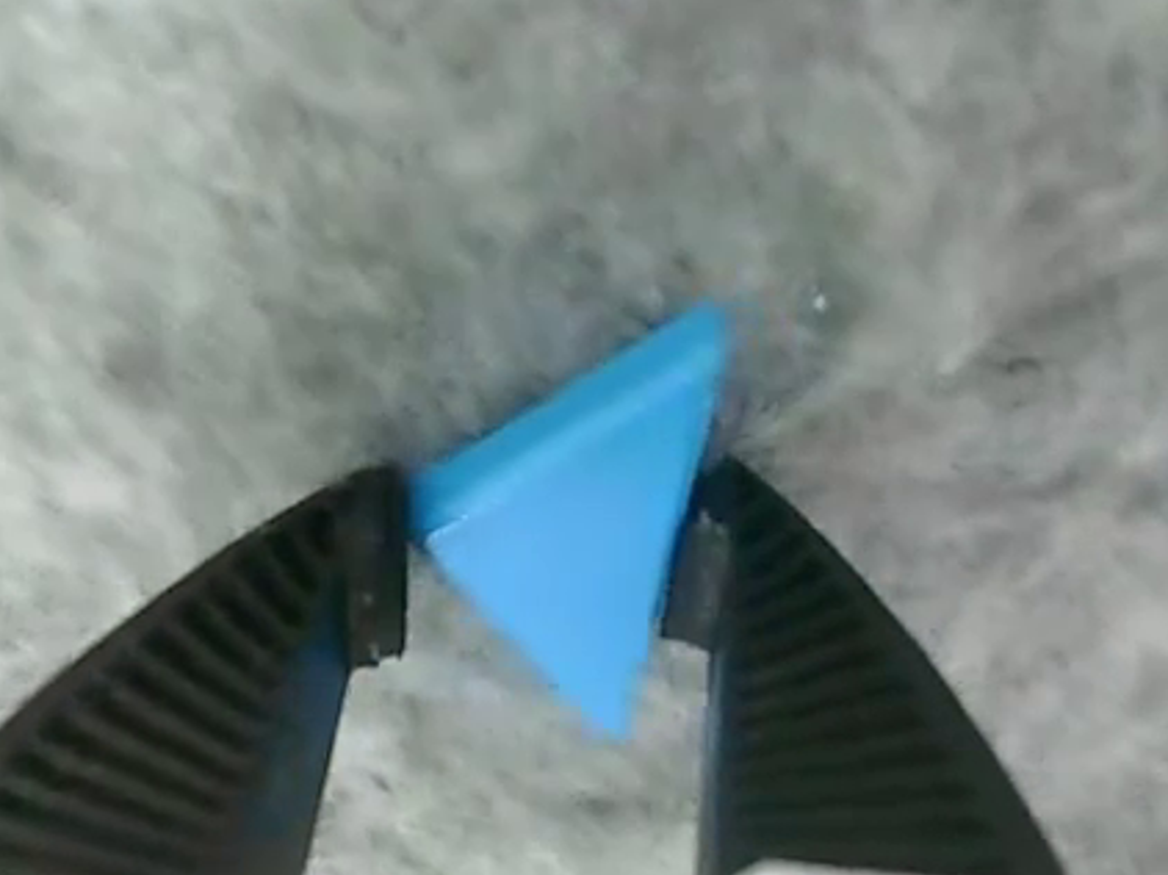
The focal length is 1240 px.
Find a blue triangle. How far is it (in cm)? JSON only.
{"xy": [582, 477], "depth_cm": 10.6}
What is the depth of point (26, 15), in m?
0.10
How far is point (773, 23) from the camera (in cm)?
9.7
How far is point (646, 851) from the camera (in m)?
0.14
